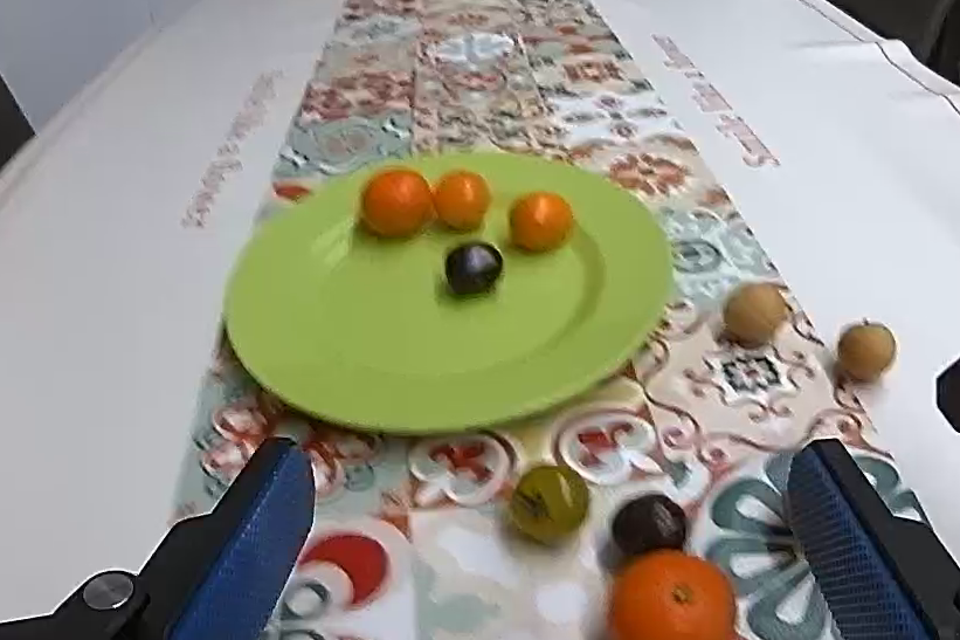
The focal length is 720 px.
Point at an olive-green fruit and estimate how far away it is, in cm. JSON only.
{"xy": [548, 503], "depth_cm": 23.1}
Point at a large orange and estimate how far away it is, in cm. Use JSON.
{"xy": [671, 611], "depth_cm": 18.7}
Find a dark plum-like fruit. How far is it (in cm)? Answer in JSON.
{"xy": [650, 527], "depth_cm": 22.3}
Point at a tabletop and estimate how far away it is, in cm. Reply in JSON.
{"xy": [911, 117], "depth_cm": 53.4}
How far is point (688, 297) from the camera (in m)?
0.353
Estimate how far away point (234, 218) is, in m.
0.430
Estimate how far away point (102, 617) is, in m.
0.065
